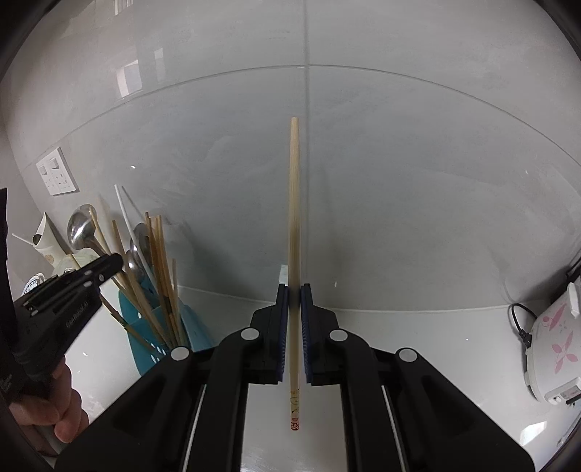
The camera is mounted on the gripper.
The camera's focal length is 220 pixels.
Ranking point (343,350) and point (165,329) by distance from the camera, which comes out farther?
Answer: point (165,329)
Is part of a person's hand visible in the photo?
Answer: Yes, at the lower left.
Give me the range from the camera to the white counter at (466,363). Answer in m. Number only.
Answer: 0.26
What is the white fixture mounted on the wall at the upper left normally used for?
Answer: It looks like a wall outlet or switch plate, used for supplying or controlling electricity.
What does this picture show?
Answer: A black gripper holds a long, thin wooden stick upright over a white counter, with a container of utensils on the left and a gray tiled wall behind.
